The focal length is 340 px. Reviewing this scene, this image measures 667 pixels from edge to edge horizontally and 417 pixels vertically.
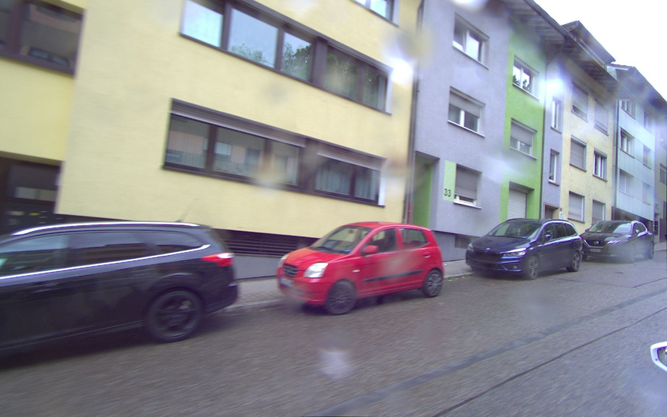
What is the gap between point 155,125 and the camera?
6.90m

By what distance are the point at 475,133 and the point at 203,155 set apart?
401 inches

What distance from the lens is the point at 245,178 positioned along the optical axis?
7918 millimetres

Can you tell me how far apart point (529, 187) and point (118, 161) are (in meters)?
16.0

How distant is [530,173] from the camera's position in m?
15.6

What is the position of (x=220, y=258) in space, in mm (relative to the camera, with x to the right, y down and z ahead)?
(-1677, 665, 4958)

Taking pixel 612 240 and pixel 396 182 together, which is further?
pixel 612 240

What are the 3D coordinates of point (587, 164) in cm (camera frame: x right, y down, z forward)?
(1432, -257, 1947)

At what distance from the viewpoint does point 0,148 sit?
635 centimetres

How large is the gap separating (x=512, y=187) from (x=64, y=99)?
16.0m

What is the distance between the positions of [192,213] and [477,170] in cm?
1068

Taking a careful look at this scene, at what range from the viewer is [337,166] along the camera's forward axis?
1018 centimetres

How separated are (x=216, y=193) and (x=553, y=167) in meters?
16.8

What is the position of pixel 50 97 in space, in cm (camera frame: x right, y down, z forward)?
(-524, -200, 627)

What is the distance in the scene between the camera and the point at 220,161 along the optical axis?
27.0ft

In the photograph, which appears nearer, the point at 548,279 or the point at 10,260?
the point at 10,260

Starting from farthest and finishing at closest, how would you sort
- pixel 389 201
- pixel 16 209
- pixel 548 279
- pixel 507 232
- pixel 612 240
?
pixel 612 240
pixel 389 201
pixel 507 232
pixel 548 279
pixel 16 209

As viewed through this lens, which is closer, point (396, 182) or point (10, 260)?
point (10, 260)

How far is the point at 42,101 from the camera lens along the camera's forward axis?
6.23m

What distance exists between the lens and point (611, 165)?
2128 cm

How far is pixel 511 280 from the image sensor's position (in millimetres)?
8758

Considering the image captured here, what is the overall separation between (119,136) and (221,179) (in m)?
2.05

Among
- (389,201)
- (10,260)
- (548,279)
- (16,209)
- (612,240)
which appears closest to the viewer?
(10,260)
